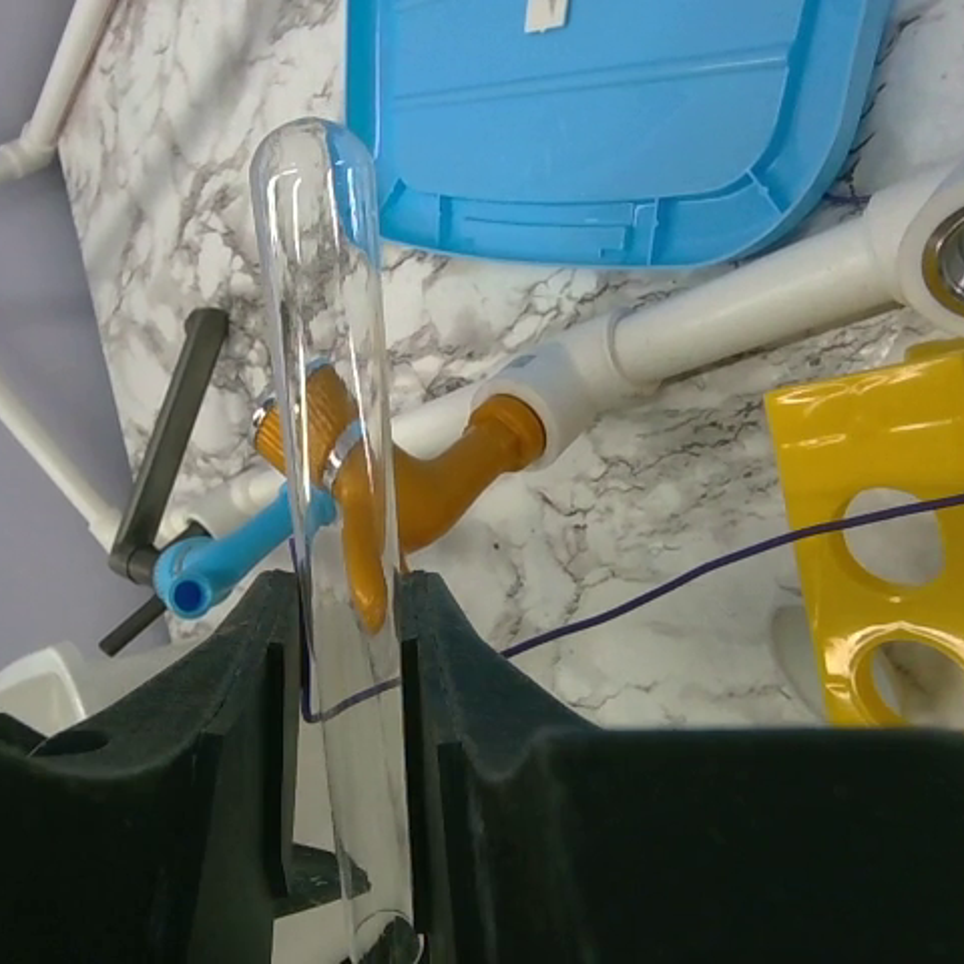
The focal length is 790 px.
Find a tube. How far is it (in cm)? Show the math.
Position in the image: (310, 171)
Edges: (295, 547), (395, 537)
Apparent span = √((395 - 295)² + (547 - 537)²) = 100 px
True span ≈ 1.6 cm
Distance from the camera = focal length × true span / apparent span = 790 × 1.6 / 100 = 12.6 cm
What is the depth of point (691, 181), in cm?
26.1
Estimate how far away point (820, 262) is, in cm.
21.7
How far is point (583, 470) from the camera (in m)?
0.333
